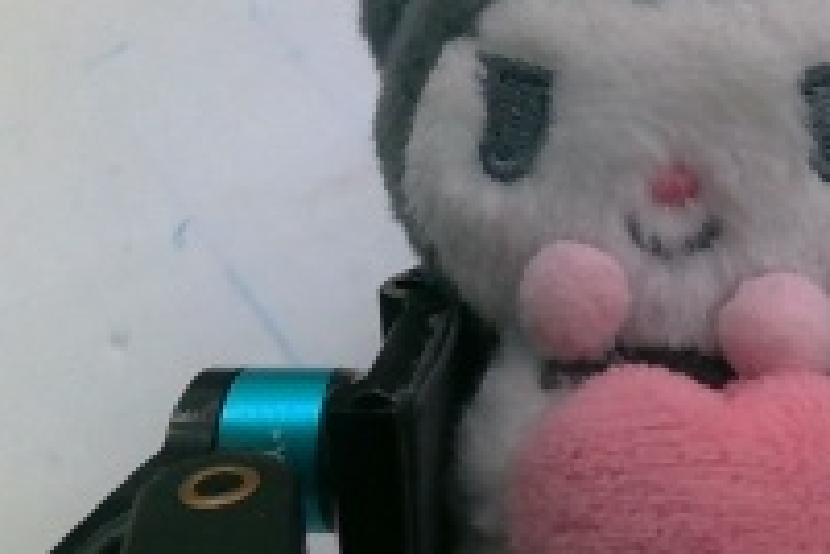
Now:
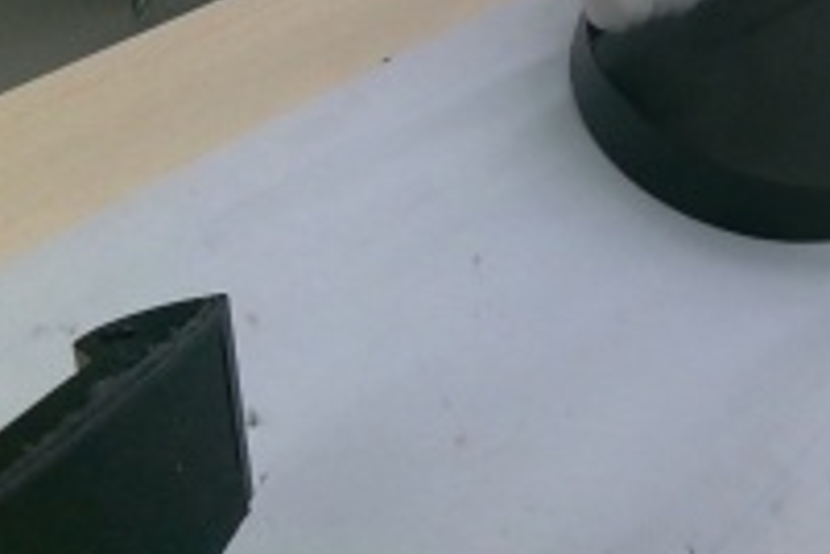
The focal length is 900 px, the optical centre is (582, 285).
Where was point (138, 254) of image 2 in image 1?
out of view
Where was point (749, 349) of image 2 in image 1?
out of view
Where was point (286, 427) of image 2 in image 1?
out of view
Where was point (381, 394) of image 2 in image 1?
out of view
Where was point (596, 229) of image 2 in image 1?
out of view
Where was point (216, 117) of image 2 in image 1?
out of view
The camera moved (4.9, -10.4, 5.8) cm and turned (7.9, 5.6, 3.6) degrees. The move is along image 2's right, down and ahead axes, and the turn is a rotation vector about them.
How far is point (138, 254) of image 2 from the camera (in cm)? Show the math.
In image 1: out of view, so can't triangulate
Estimated depth: about 27.5 cm
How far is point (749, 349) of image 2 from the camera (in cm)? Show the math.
In image 1: out of view, so can't triangulate
Estimated depth: about 28.3 cm
